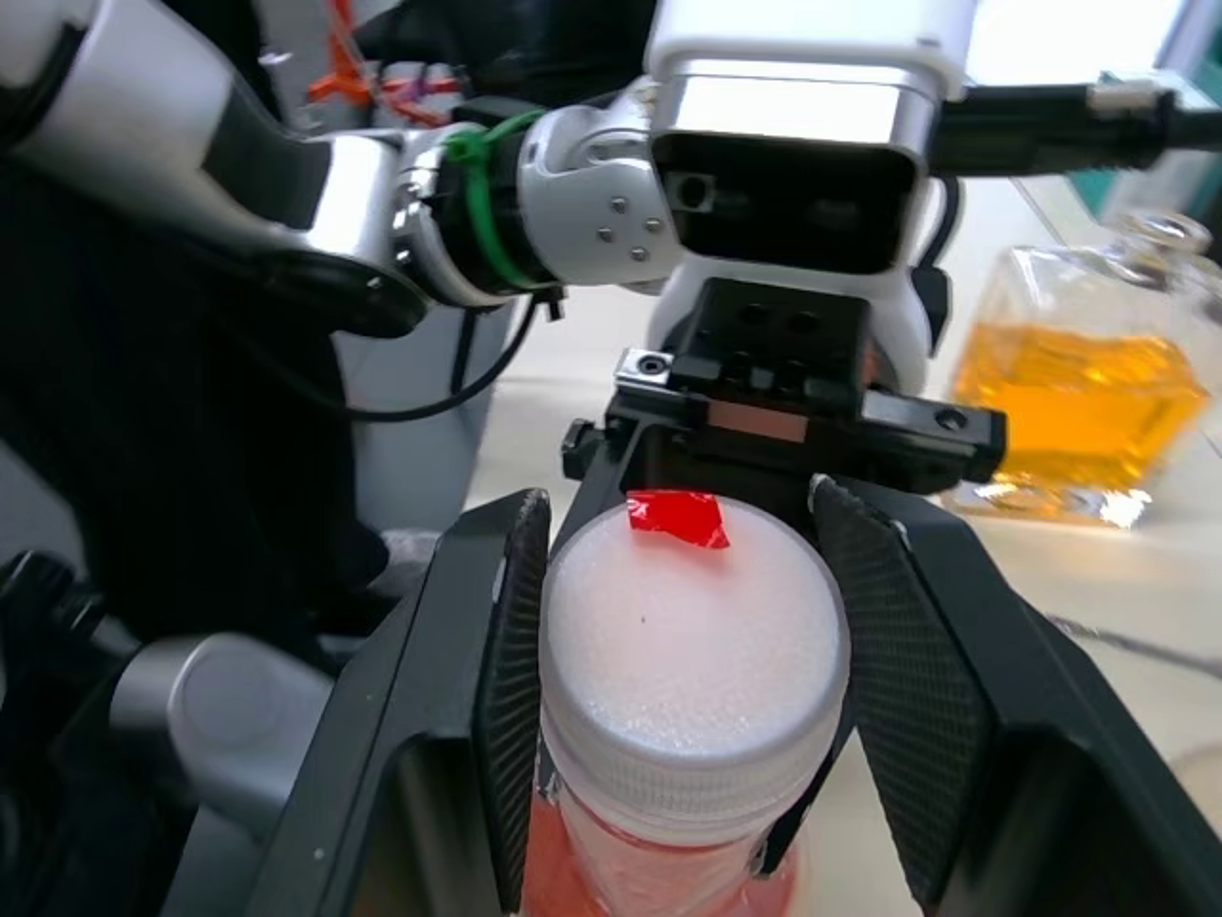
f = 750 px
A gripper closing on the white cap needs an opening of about 3.4 centimeters.
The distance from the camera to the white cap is 8.3 centimeters.
